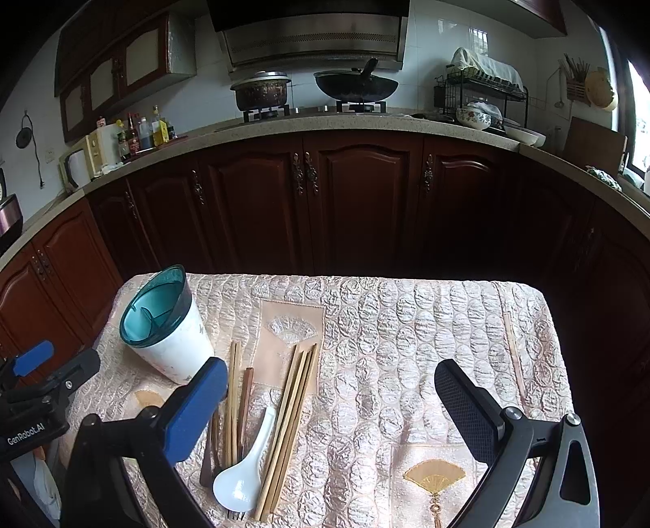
Report the depth value at the surface at (283, 261). I need it in centimeters.
Answer:
101.2 cm
How far back from the lens is the surface at (351, 105)? I need it in centimeters.
Answer:
82.6 cm
I need to know which of the surface at (216, 131) and the surface at (497, 329) is farther from the camera.
Answer:
the surface at (216, 131)
What's the depth of the surface at (408, 446) in this frame? I need it in centimeters.
Answer:
22.8 cm
What is the depth value of the surface at (274, 465)? I need it in centimeters.
Answer:
21.7 cm
